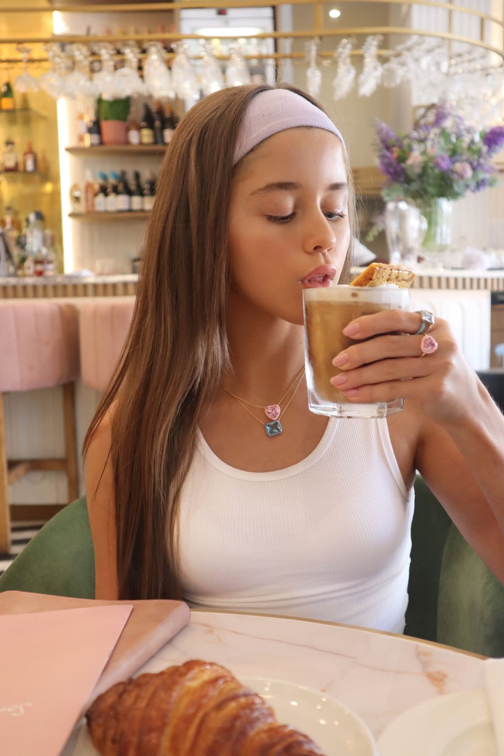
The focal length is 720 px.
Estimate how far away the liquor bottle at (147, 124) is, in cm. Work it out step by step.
Endpoints: (145, 104), (148, 144)
Physical span: about 30.5 cm
Span in pixels = sqrt((148 - 145)^2 + (144 - 104)^2) = 40 px
Depth = focal length * physical span / span in pixels = 720 * 30.5 / 40 = 549.0 cm
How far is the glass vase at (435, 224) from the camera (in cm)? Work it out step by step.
Endpoints: (437, 198), (437, 250)
Physical span: about 25.9 cm
Span in pixels = 250 - 198 = 52 px
Depth = focal length * physical span / span in pixels = 720 * 25.9 / 52 = 358.6 cm
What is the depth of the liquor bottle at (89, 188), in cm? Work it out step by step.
Endpoints: (89, 170), (89, 212)
Physical span: about 32.2 cm
Span in pixels = 212 - 170 = 42 px
Depth = focal length * physical span / span in pixels = 720 * 32.2 / 42 = 552.0 cm
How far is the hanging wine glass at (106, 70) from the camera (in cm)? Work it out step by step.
Endpoints: (105, 44), (103, 99)
Physical span: about 29.2 cm
Span in pixels = sqrt((105 - 103)^2 + (99 - 44)^2) = 55 px
Depth = focal length * physical span / span in pixels = 720 * 29.2 / 55 = 382.3 cm
